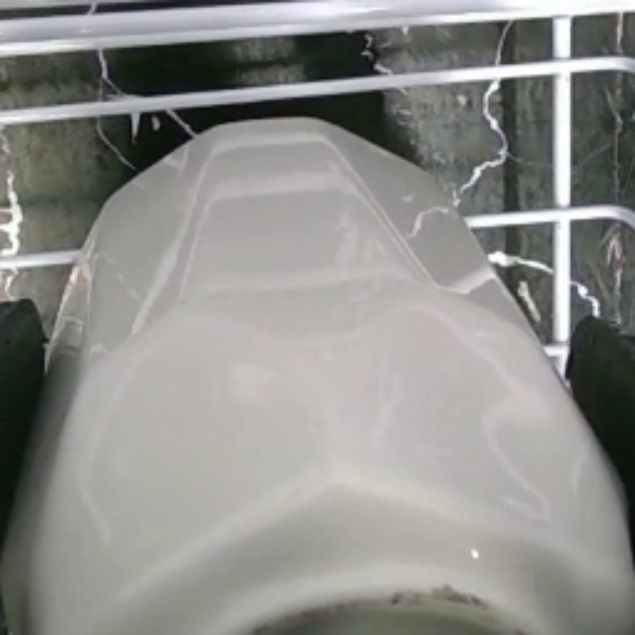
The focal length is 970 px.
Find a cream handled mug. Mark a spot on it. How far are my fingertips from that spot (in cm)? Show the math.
Where the fingertips would meet: at (322, 339), depth ~ 14.9 cm
Cream handled mug: at (317, 554), depth ~ 8.4 cm
Ahead = object depth - fingertip depth = 8.4 - 14.9 = -6.5 cm
Right of the fingertips ~ 0.0 cm
Down from the fingertips ~ 1.0 cm
Total distance = sqrt(ahead**2 + right**2 + down**2) = sqrt((-6.5)**2 + 0.0**2 + 1.0**2) = 6.6 cm
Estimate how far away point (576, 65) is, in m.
0.218
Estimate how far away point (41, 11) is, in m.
0.201
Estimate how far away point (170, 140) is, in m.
0.211
